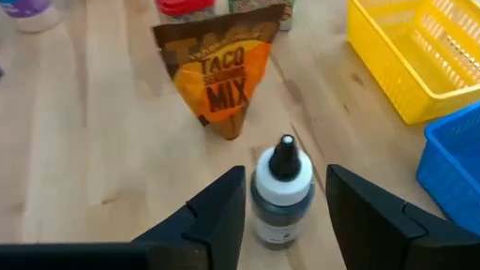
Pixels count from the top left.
Input: Does the extended centerline of the gripper come within 2 centimetres of the Taco Seasoning Mix pouch @ column 214, row 48?
A. No
B. Yes
Output: A. No
Input: gripper to the yellow basket @ column 443, row 55: go left or go right?
A. right
B. left
Output: A. right
Input: Tell me how much farther the gripper must advance to line up with the Taco Seasoning Mix pouch @ column 214, row 48.
A. 10.4 centimetres
B. 21.0 centimetres
C. 42.2 centimetres
Output: A. 10.4 centimetres
